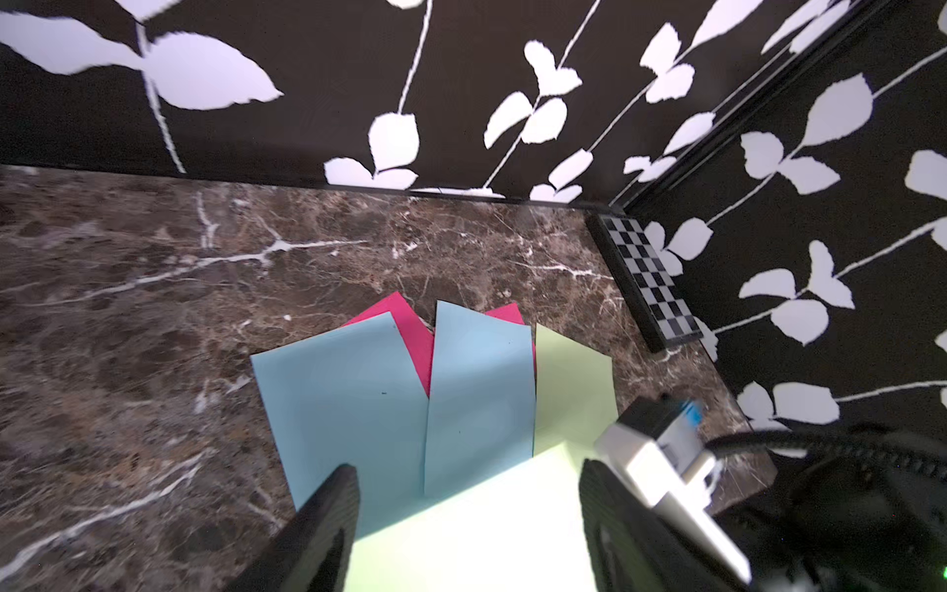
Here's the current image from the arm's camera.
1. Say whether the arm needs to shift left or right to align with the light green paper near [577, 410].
right
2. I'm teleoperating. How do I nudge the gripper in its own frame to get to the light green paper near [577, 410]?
15.8 cm to the right, 26.7 cm down and 28.1 cm forward
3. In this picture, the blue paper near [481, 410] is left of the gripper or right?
right
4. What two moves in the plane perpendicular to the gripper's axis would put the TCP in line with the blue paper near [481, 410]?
2.0 cm to the right and 21.6 cm down
